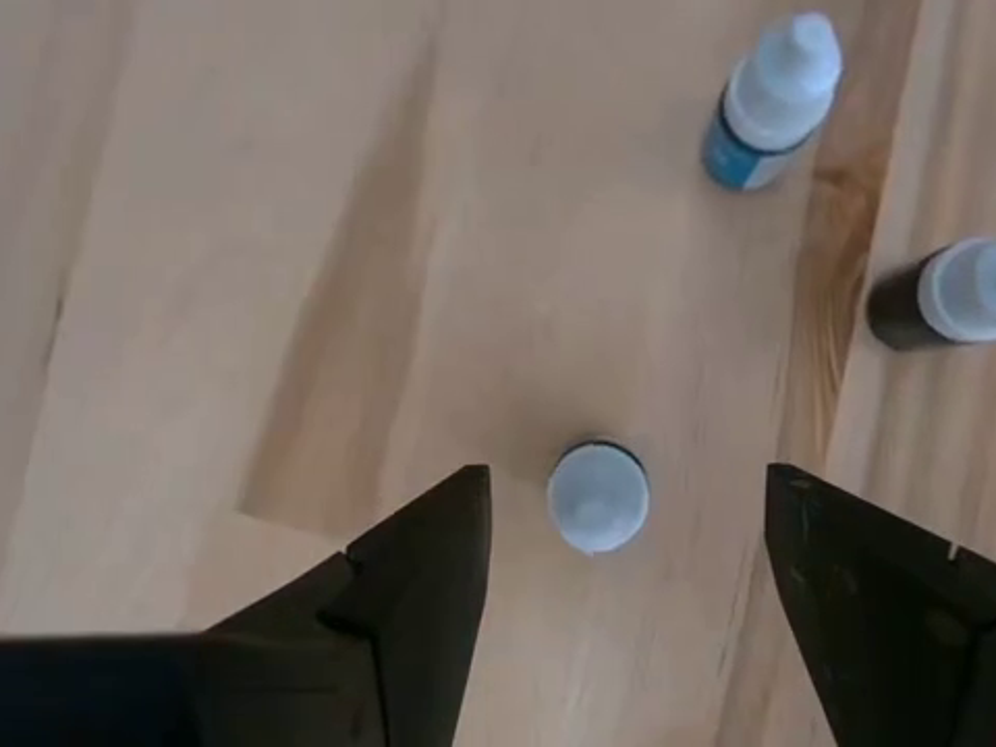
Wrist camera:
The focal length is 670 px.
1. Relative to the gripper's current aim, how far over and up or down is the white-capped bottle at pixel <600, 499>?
0.6 cm left and 0.4 cm down
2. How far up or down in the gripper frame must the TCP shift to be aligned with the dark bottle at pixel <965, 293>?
3.0 cm up
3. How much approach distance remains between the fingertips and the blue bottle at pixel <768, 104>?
2.3 cm
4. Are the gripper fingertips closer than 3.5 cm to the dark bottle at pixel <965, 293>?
no
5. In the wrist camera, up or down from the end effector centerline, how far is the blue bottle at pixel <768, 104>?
5.8 cm up
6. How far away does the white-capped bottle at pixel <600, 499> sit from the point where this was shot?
11.3 cm
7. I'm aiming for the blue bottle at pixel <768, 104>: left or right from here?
right
